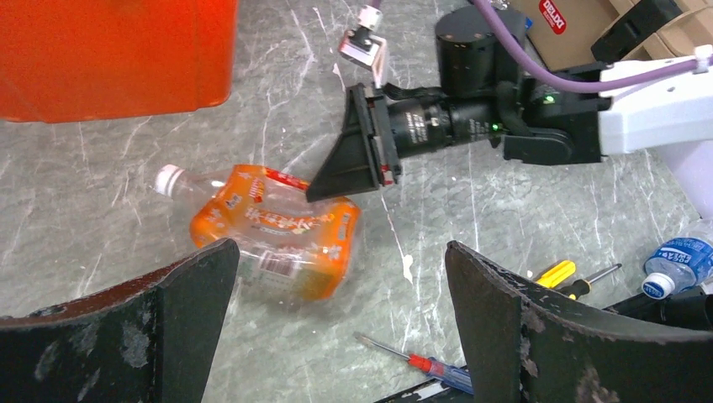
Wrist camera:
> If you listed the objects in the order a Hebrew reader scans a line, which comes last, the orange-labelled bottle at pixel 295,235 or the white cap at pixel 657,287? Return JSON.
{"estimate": "the orange-labelled bottle"}
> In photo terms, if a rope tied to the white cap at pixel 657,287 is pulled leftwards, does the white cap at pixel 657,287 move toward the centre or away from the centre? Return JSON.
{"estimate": "toward the centre"}
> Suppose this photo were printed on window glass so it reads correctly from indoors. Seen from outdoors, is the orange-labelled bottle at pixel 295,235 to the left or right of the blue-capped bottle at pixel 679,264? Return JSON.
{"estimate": "right"}
